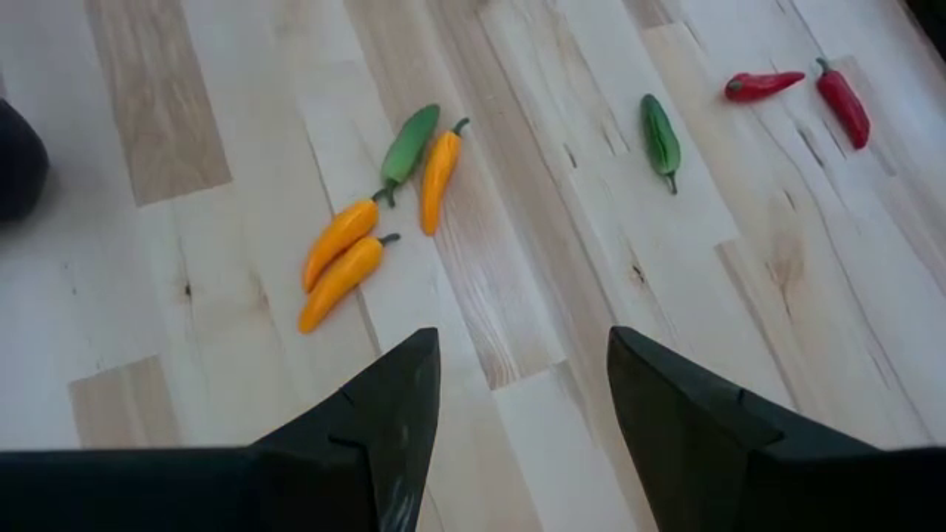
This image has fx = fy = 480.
1. How far do I shift left or right to line up with the green chilli? Roughly is fine.
0.05 m to the left
2. Along the line the hand is pointing, how far ahead of the fingertips does the green chilli lie? Roughly is fine.
0.17 m
